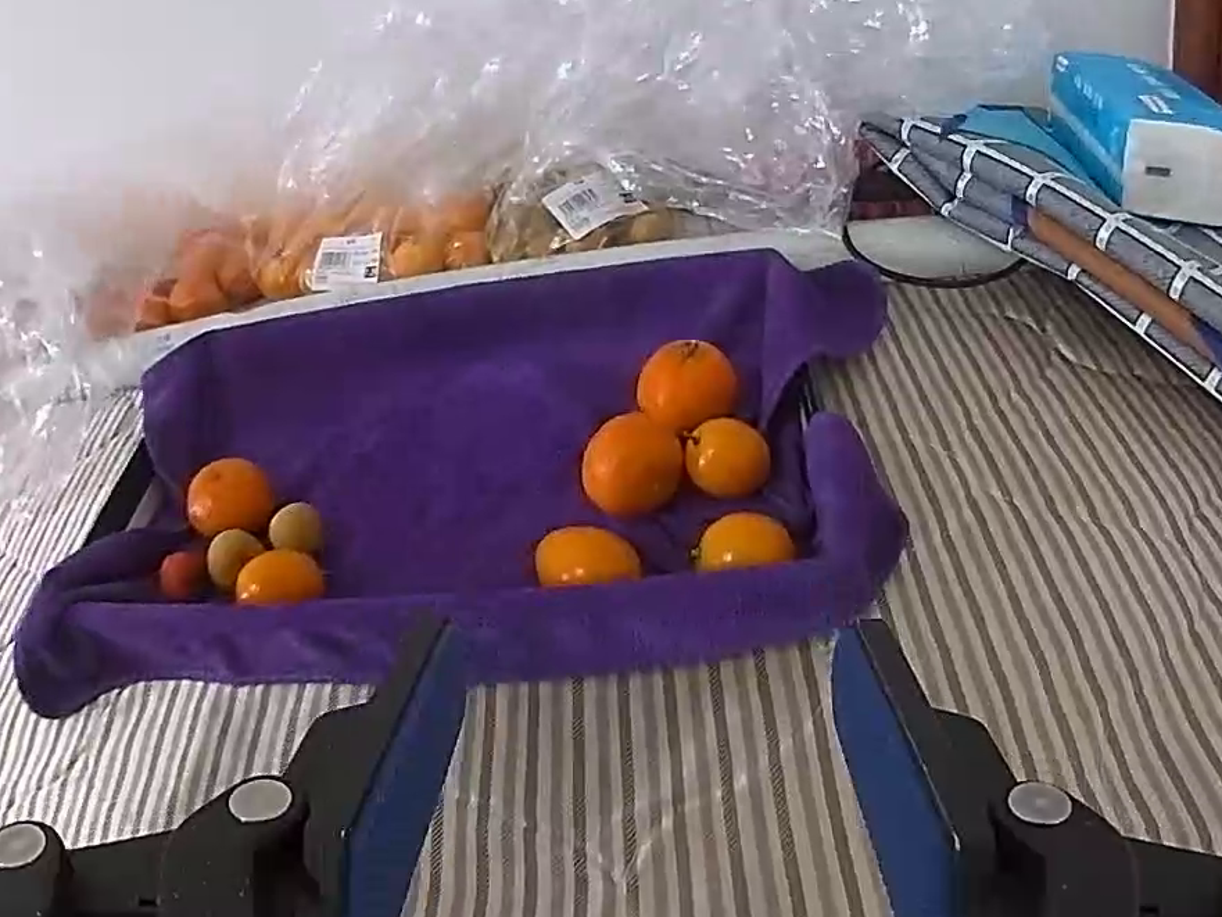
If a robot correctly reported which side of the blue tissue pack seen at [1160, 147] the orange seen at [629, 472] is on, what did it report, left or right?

Left

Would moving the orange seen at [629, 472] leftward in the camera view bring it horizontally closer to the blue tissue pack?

No

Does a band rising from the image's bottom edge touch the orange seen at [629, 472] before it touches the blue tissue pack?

Yes

